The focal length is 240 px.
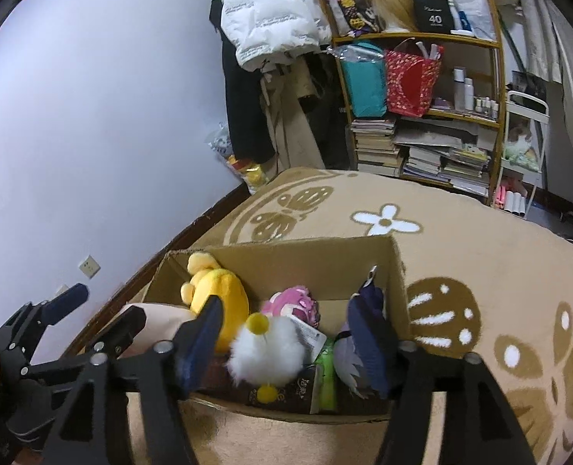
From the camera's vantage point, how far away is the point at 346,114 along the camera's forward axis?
1016mm

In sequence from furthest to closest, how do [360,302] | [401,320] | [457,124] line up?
[457,124]
[401,320]
[360,302]

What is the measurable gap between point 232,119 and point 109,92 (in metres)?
0.60

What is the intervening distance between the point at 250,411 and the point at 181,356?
89mm

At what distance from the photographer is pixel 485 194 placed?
75.1 centimetres

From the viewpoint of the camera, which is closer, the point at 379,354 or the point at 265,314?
the point at 379,354

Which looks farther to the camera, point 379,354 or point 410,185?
point 410,185

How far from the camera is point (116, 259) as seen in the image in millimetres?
932

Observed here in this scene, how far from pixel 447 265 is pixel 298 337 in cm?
22.8

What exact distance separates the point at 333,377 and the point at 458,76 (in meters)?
1.04

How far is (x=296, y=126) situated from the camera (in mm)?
1010

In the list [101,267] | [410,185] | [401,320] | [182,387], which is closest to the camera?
[182,387]

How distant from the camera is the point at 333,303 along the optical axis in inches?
10.60

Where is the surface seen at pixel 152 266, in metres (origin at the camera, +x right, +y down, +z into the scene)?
(-0.686, 0.172, 1.078)

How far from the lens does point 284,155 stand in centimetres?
111.1

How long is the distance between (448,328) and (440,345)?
0.02 meters

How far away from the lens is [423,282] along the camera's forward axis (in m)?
0.26

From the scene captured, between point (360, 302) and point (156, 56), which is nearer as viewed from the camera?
point (360, 302)

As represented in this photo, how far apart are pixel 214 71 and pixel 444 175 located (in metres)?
1.22

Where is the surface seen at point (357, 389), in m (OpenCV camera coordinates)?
(0.056, 0.122, 0.150)

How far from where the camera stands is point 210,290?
8.07 inches

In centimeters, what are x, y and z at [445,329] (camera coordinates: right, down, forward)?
(17.9, 10.7, 20.6)

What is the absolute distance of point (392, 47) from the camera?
63.3cm
